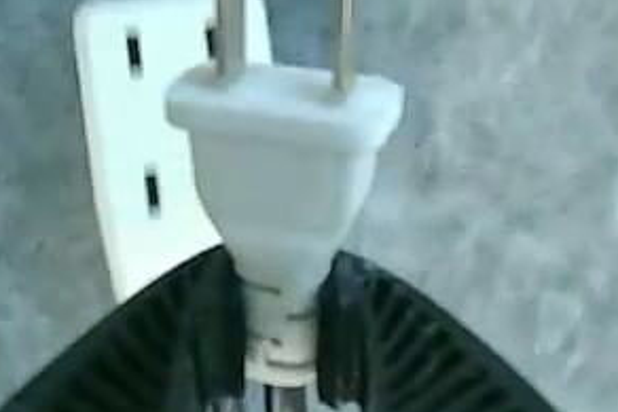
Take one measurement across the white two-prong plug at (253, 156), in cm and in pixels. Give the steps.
Physical span: about 2.1 cm
Edge pixels: (190, 136), (367, 193)
Apparent span = sqrt((367 - 190)^2 + (193 - 136)^2) = 186 px
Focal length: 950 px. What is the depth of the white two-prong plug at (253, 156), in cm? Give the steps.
Depth = focal length * physical span / apparent span = 950 * 2.1 / 186 = 10.7 cm
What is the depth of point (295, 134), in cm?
10.4
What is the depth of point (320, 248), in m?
0.115
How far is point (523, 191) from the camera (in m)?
0.165
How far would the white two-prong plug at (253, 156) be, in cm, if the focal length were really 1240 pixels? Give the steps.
Depth = focal length * physical span / apparent span = 1240 * 2.1 / 186 = 14.0 cm
